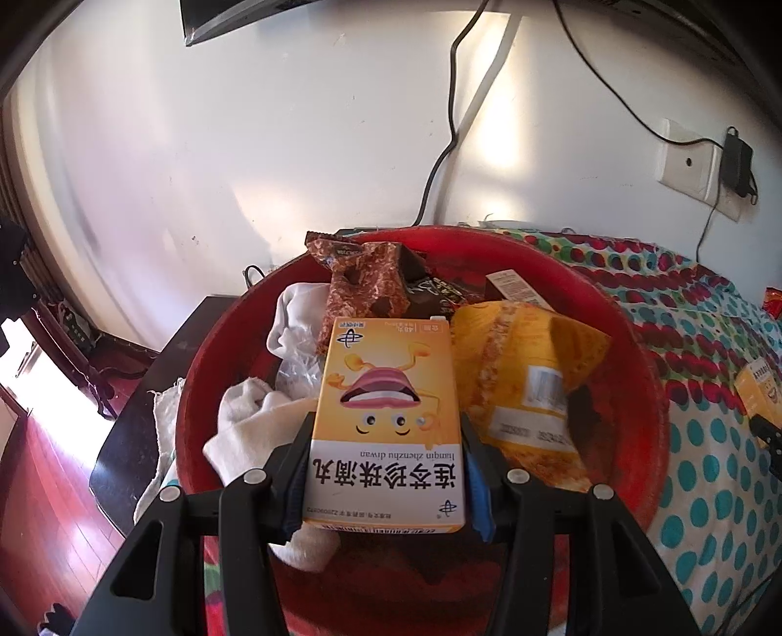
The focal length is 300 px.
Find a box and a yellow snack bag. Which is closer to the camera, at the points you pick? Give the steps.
Box: pixel (384, 469), depth: about 8.6 cm
Yellow snack bag: pixel (519, 356), depth: about 12.7 cm
Comparison: 8.6 < 12.7
Answer: box
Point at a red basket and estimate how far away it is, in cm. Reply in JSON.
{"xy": [365, 592], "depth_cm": 11.1}
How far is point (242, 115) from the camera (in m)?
0.290
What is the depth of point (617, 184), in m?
0.233
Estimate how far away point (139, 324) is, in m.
0.885
